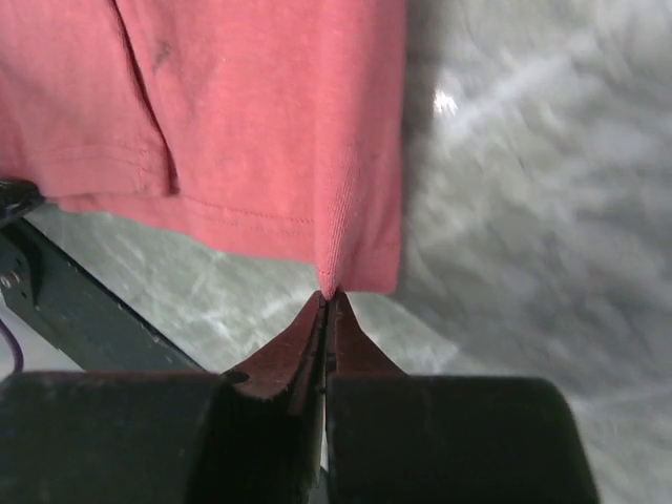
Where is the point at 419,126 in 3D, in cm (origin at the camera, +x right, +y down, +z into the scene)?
(2.3, -3.7, 12.5)

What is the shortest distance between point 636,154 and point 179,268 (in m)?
0.204

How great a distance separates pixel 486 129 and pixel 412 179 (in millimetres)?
28

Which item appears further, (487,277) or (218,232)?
(218,232)

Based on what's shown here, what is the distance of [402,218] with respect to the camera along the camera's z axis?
0.469ft

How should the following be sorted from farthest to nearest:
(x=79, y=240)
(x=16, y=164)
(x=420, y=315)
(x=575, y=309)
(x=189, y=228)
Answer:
(x=79, y=240) → (x=16, y=164) → (x=189, y=228) → (x=420, y=315) → (x=575, y=309)

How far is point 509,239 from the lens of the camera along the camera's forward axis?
0.129m

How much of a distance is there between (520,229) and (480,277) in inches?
0.88

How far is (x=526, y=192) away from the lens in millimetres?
120

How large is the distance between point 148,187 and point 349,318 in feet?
0.393

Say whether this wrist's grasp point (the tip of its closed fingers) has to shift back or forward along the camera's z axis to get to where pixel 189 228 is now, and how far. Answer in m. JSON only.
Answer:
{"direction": "forward", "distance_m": 0.043}

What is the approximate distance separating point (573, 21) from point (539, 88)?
1.6 centimetres

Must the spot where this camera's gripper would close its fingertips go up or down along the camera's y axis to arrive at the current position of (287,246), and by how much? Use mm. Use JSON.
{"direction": "up", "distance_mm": 20}

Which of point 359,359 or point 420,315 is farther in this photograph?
point 420,315

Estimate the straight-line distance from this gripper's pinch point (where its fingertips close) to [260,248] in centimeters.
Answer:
3.7

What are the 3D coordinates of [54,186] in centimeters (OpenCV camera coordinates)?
(-15.2, -3.3, 21.4)

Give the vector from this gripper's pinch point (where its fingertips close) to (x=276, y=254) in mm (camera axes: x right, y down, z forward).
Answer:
(-22, -17, 15)

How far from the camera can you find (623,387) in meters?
0.134

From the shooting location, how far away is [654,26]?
0.090 metres

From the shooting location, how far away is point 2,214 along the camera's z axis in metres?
0.218

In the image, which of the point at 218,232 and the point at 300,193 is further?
the point at 218,232

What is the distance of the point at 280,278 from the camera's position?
7.37 inches

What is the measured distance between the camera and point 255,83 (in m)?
0.136

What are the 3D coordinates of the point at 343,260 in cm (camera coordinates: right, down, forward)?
(0.0, 0.4, 13.3)

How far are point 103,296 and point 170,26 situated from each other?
0.200 m

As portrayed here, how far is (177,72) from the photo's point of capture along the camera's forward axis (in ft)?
0.484

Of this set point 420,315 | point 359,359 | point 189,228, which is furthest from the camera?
point 189,228
